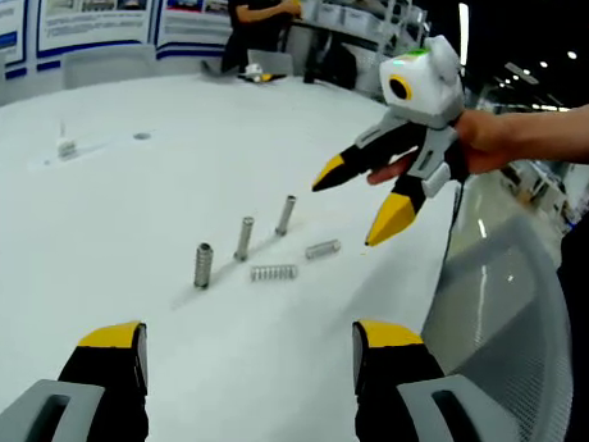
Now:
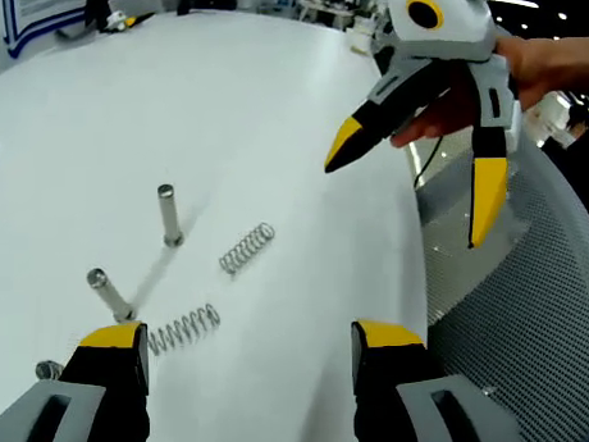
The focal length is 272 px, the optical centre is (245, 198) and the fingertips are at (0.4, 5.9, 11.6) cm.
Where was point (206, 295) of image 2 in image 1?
[293, 263]
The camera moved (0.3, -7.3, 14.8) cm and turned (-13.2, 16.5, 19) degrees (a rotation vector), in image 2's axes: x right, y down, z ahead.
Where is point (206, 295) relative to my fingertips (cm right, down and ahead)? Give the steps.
In image 1: (293, 263)
Lens distortion: small
With the camera's turn undone = (293, 263) rotated by (13.2, -16.5, -19) degrees = (223, 194)
Parallax in y = 194 − 295 = -101 px
Pixels from centre = 194 − 198 = -4 px
Depth = (focal length × move down − pixels from centre × move ahead) / parallax = (272 × (-7.3) − (-4) × 14.8) / (-101) = (-1985.6 − (-59.2)) / (-101) = -1926.4 / (-101) = 19.1 cm
Right of the camera ≈ -2.8 cm
Down from the camera ≈ 7.2 cm
Offset = (right, down, depth) − fingertips = (-2.8, 7.2, 19.1) − (0.4, 5.9, 11.6) = (-3.2, 1.3, 7.5) cm
Between the fingers? no
